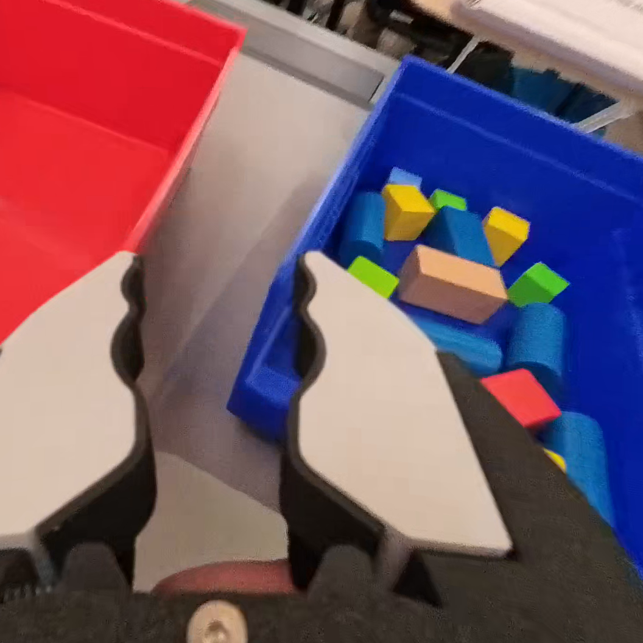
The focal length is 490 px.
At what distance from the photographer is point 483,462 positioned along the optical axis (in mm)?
79

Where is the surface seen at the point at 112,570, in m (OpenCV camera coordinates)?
(-0.025, 0.029, 0.056)

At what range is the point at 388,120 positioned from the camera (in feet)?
1.31

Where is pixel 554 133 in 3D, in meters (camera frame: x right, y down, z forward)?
(0.157, -0.138, 0.388)

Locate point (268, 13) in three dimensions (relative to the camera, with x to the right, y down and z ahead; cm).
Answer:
(-7.9, -40.9, 62.4)

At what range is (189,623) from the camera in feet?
0.17

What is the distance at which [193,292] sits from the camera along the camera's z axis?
0.948 ft

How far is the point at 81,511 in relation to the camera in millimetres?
61

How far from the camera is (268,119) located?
17.77 inches

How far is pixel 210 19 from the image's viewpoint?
0.975 ft

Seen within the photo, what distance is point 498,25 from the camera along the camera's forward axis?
427mm

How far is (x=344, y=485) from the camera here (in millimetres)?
71
